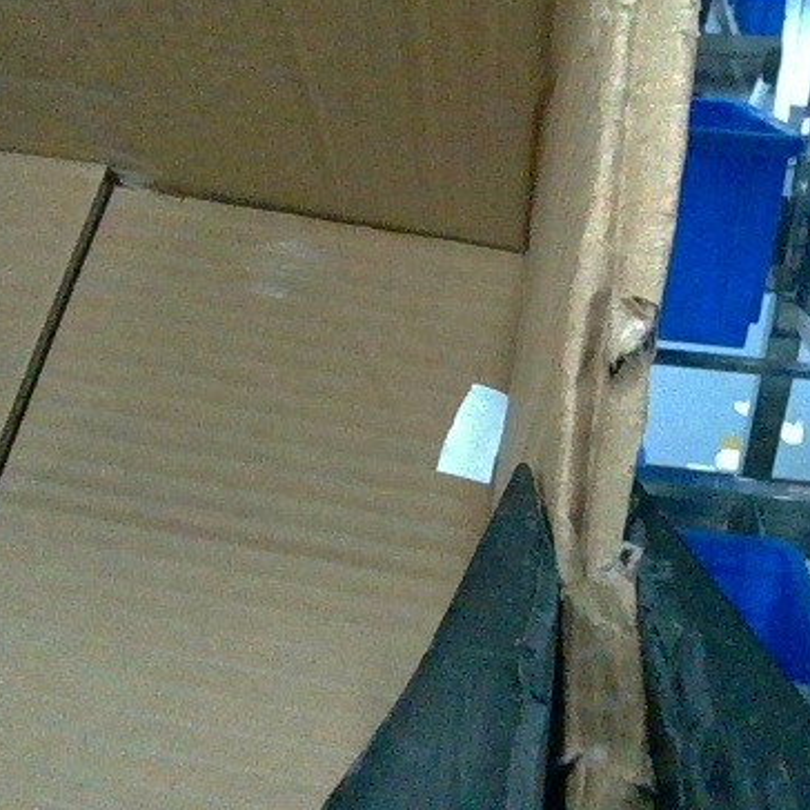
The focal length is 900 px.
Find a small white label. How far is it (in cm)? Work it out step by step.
Location: (470, 443)
Edge pixels: (463, 476), (486, 388)
Span in pixels = sqrt((486 - 463)^2 + (476 - 388)^2) = 91 px
True span: about 2.8 cm
Depth = focal length * true span / span in pixels = 900 * 2.8 / 91 = 27.7 cm
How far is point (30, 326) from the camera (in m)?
0.286
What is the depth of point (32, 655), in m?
0.243
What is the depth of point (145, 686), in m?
0.240
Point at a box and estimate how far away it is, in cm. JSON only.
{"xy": [352, 3], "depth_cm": 21.1}
